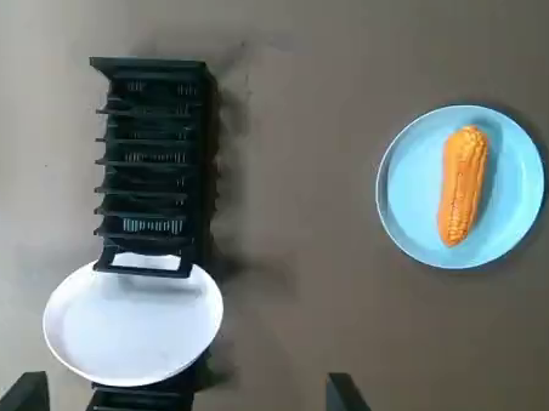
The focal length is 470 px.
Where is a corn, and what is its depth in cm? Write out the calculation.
Position in the image: (462, 183)
Endpoints: (458, 242), (468, 125)
Apparent size = sqrt((468 - 458)^2 + (242 - 125)^2) = 117 px
Actual size: about 12.9 cm
Depth = focal length * actual size / apparent size = 470 * 12.9 / 117 = 51.8 cm
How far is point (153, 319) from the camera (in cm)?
51.4
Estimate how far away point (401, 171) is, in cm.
54.3
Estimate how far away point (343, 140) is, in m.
0.55
